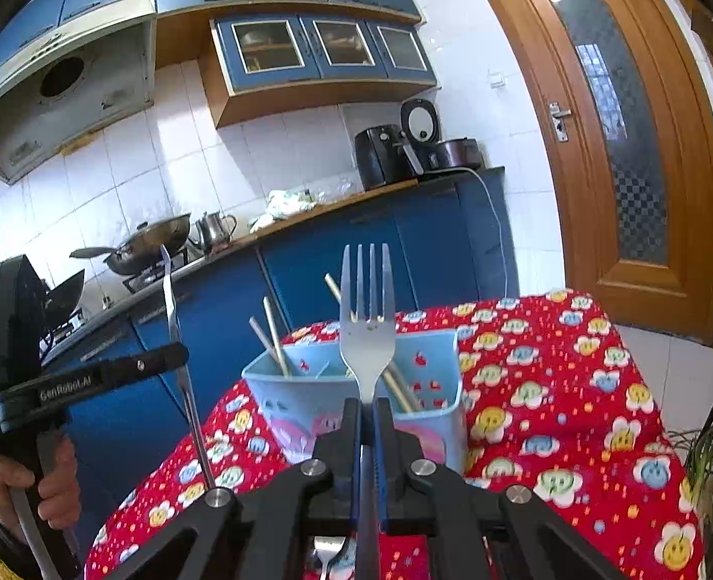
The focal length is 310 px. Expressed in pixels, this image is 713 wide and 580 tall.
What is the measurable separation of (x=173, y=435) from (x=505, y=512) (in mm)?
884

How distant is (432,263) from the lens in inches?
45.57

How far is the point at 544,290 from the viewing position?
143.6cm

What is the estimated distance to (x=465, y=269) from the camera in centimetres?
127.5

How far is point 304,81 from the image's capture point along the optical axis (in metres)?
1.007

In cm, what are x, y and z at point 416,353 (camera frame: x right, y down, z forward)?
(5.1, 5.3, 25.7)

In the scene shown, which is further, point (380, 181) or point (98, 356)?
point (380, 181)

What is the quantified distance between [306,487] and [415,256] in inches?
42.27

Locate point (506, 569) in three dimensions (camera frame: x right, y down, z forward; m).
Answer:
(0.034, 0.062, 0.043)

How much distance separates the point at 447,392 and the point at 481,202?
1258 mm

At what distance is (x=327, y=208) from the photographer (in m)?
0.855

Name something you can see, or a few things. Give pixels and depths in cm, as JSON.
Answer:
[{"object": "steel fork", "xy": [367, 326], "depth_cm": 13.9}, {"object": "red smiley cloth", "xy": [541, 362], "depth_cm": 30.4}, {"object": "light blue utensil box", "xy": [429, 377], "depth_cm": 25.8}]

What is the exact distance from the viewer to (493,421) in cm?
25.3

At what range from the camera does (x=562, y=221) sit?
119.4cm

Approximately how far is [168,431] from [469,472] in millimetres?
781

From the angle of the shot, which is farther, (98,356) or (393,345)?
(98,356)

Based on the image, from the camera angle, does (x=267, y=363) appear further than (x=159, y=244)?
No

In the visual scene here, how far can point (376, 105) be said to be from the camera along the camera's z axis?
1.528 metres
